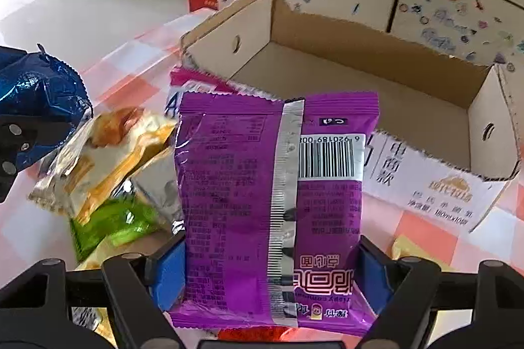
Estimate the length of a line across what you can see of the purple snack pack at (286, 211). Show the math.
Physical size ≈ 6.2 cm
Edge pixels: (183, 209), (360, 213)
Size in the image = √((360 − 183)² + (213 − 209)²) = 177 px
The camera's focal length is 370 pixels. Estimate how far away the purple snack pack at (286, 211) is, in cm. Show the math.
Distance from the camera = focal length × physical size ÷ size in the image = 370 × 6.2 ÷ 177 = 13.0 cm
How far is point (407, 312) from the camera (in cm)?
6.8
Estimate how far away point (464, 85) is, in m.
0.388
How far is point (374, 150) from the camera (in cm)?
27.1
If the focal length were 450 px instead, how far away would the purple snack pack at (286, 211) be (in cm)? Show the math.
Distance from the camera = focal length × physical size ÷ size in the image = 450 × 6.2 ÷ 177 = 15.8 cm
